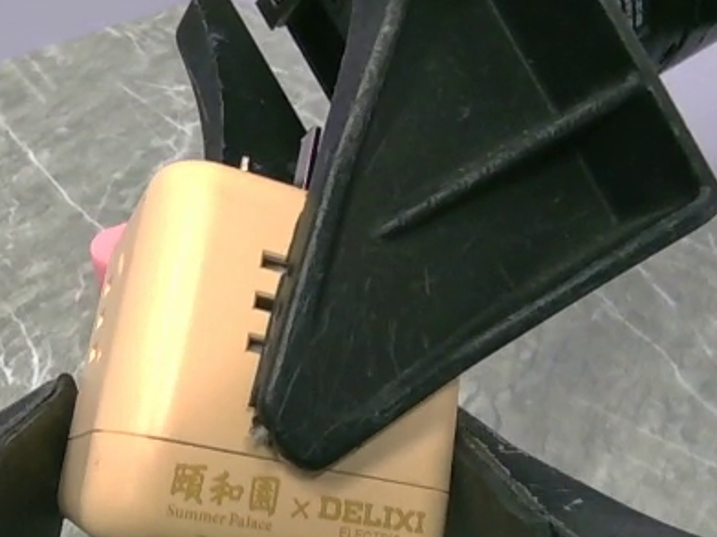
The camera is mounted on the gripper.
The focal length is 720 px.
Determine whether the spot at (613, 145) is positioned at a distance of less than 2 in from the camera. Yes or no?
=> No.
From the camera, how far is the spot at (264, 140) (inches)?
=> 7.0 in.
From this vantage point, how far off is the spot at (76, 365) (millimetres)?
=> 359 mm.
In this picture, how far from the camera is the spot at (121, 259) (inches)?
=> 4.6 in.
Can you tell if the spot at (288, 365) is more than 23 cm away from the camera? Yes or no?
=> No.
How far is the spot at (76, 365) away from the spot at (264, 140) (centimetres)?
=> 23.3 cm.
